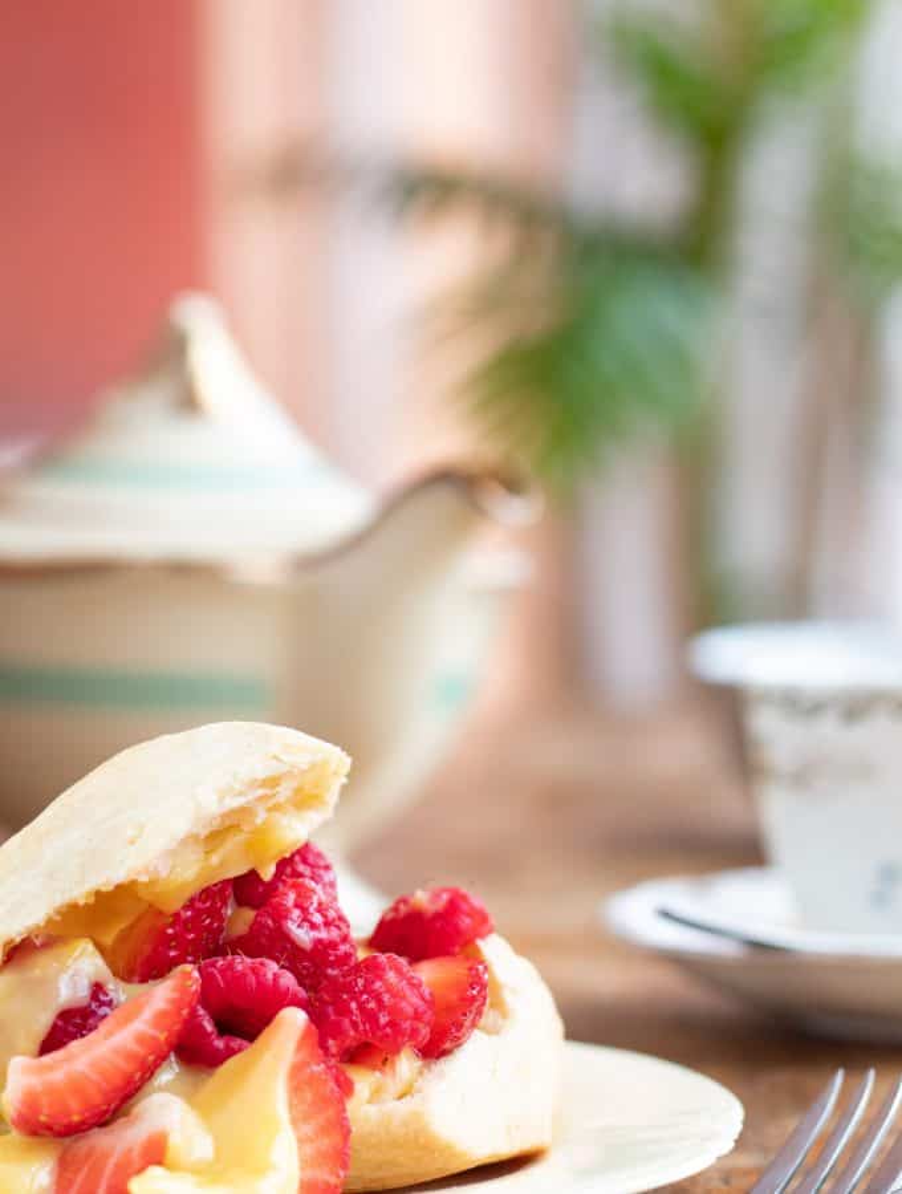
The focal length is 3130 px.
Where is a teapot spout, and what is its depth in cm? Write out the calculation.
Location: (445, 516)
Edges: (336, 551), (532, 487)
Size in the image = √((532 - 336)² + (551 - 487)²) = 206 px
Physical size ≈ 6.0 cm
Distance from the camera = focal length · physical size / size in the image = 3130 · 6.0 / 206 = 91.2 cm
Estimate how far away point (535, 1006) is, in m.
0.651
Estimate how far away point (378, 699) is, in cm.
93.7
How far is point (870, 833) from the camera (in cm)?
84.5
